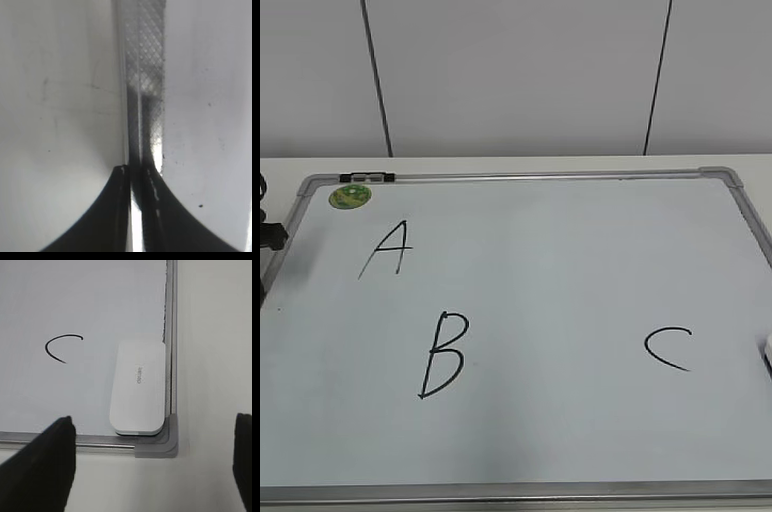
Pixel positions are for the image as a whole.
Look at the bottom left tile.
teleop here, will the eraser near column 137, row 388 fit between the pads at 80 millimetres open?
=> yes
In this picture, how far from the camera is the board near column 15, row 306 in mm?
=> roughly 495 millimetres
